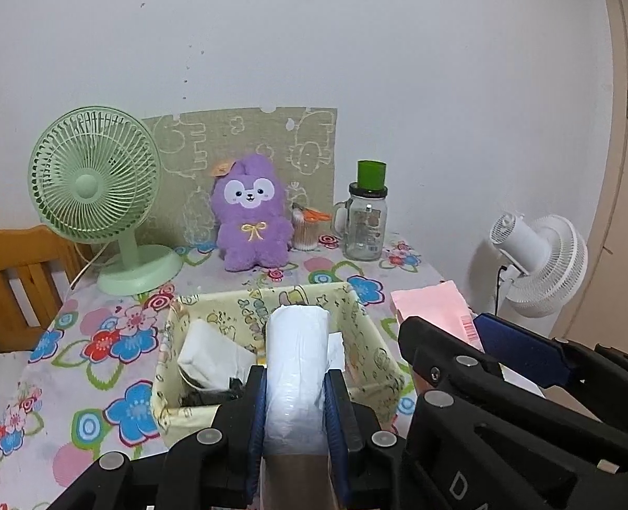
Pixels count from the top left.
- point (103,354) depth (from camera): 35.6 cm
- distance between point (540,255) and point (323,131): 59.8 cm
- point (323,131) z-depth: 63.5 cm
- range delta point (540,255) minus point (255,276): 11.4 cm
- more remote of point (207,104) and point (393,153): point (393,153)
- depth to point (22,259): 53.0 cm
